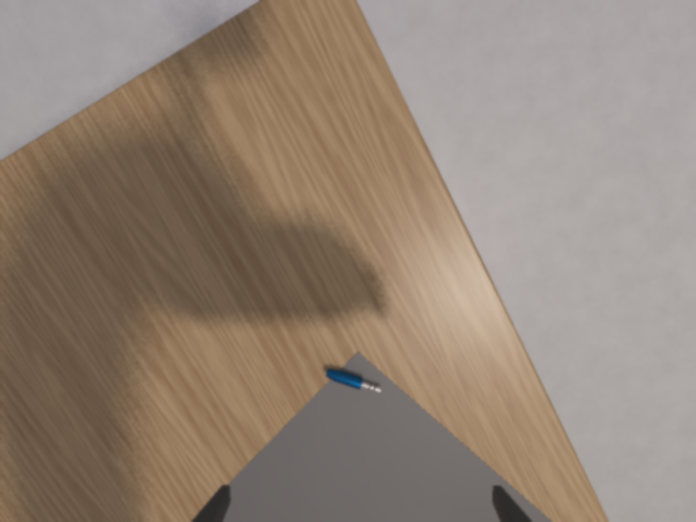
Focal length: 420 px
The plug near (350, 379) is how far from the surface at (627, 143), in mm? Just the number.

1220

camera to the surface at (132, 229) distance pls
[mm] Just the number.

272

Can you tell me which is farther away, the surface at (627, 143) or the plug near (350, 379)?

surface at (627, 143)

